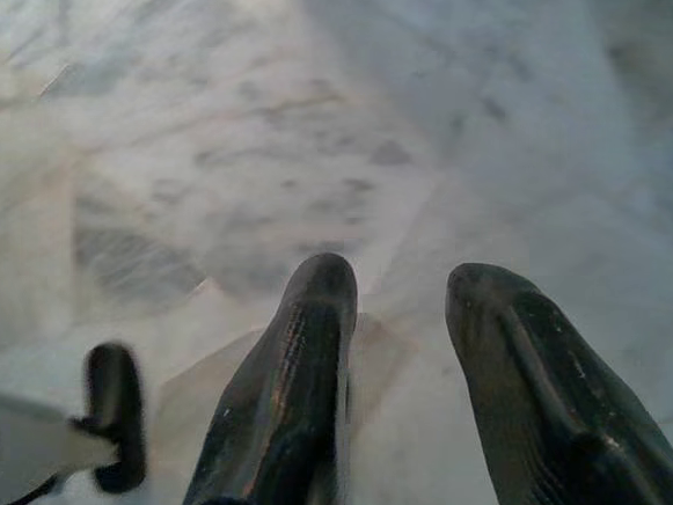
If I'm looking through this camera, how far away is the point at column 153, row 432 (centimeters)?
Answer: 64.6 cm
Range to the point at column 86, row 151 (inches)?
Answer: 26.8 in
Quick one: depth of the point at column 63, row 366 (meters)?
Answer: 0.659 m
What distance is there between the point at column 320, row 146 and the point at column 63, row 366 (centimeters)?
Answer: 47.5 cm
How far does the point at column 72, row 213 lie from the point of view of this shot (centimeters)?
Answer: 67.3 cm
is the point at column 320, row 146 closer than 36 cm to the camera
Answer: no
